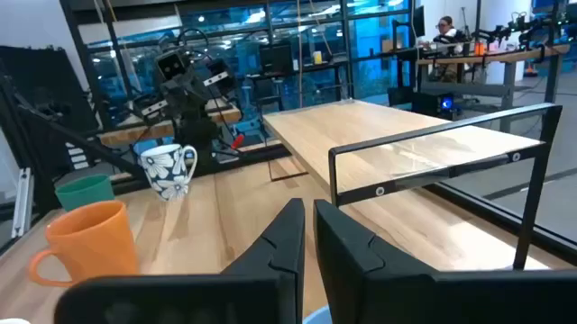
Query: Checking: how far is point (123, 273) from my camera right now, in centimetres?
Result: Roughly 37.4 centimetres from the viewpoint.
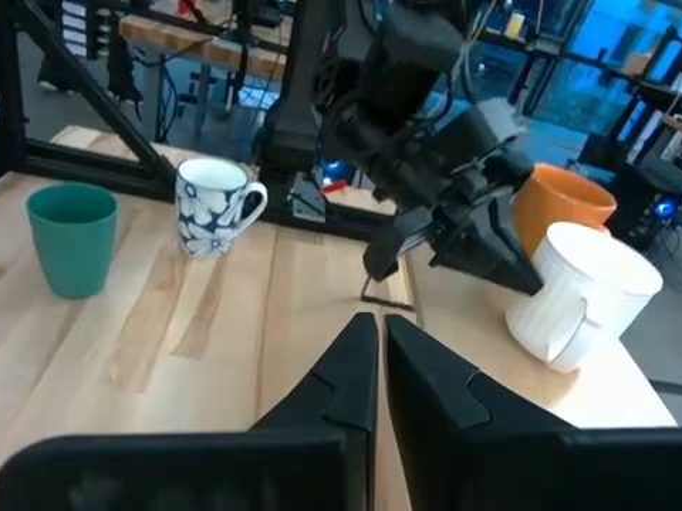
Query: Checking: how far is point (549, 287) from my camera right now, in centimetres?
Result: Roughly 35.0 centimetres from the viewpoint.
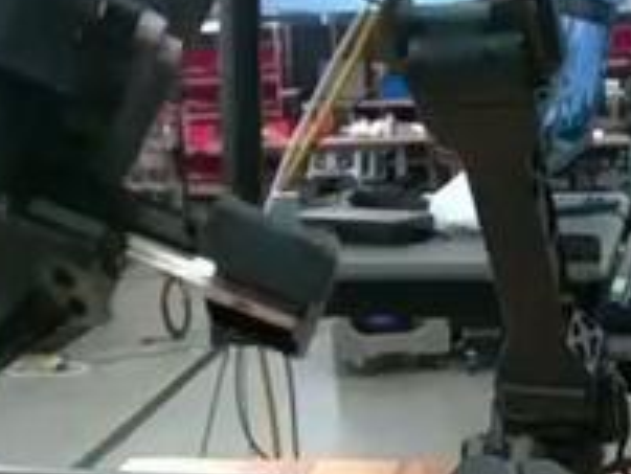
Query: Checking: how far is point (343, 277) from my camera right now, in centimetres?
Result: Roughly 109.4 centimetres from the viewpoint.
